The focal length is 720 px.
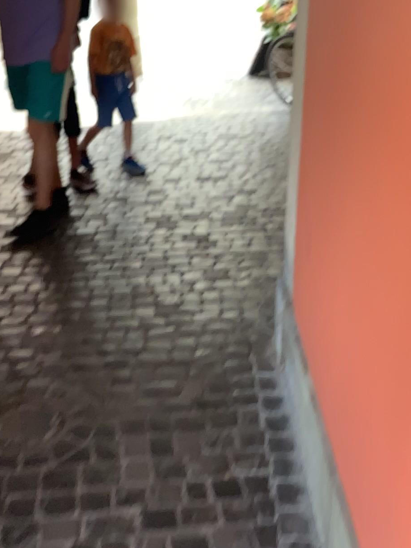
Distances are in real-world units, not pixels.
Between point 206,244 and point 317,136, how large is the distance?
69.9 inches

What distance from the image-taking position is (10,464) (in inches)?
83.1

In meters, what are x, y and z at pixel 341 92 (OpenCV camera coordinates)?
(0.29, -0.39, 1.56)

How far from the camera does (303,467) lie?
1.97m

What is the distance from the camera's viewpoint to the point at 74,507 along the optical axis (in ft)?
6.46

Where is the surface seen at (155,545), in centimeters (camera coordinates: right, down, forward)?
(-13, 69, 187)

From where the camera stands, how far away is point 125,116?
451 cm

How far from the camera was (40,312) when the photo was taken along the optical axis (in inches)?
116

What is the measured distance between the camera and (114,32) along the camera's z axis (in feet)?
14.4

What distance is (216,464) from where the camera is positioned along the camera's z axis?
2143mm

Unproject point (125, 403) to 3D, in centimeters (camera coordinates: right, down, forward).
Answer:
(-27, 43, 240)

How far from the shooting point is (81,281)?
3.22m

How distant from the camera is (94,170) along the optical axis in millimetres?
4641

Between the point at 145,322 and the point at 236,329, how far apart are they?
364 mm

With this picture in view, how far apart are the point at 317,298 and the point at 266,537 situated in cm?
63

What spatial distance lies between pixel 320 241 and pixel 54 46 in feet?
6.73
